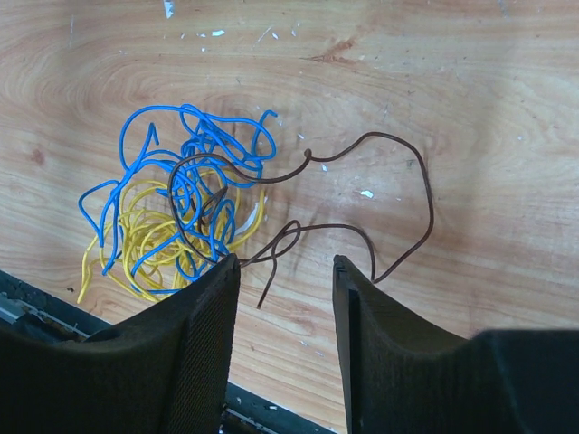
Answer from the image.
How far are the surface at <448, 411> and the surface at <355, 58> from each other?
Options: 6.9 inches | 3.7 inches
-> 6.9 inches
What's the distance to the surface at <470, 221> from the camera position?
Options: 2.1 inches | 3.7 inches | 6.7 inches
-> 6.7 inches
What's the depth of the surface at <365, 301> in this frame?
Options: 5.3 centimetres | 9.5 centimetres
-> 9.5 centimetres
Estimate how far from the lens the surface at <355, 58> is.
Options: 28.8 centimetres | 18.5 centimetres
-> 18.5 centimetres
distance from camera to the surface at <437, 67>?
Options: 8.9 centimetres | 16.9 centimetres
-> 16.9 centimetres
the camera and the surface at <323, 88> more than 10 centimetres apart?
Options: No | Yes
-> Yes
